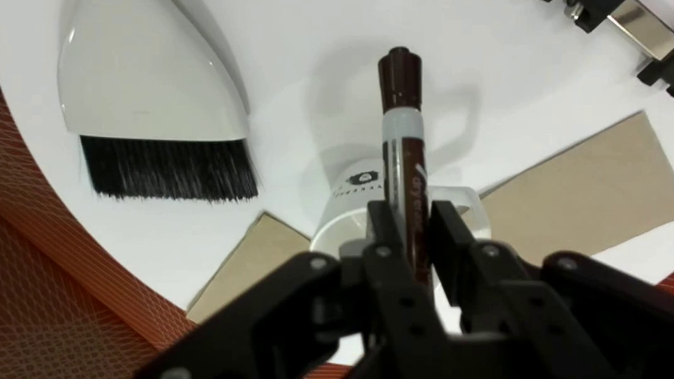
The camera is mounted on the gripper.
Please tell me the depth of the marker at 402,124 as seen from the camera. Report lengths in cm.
17.2 centimeters.
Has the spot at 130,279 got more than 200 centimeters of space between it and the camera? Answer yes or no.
No.
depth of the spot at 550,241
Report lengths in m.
0.400 meters.
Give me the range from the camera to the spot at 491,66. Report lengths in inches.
12.7 inches.
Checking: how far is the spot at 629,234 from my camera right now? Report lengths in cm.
38.9 centimeters.
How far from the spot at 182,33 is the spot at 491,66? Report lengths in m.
0.215 meters.
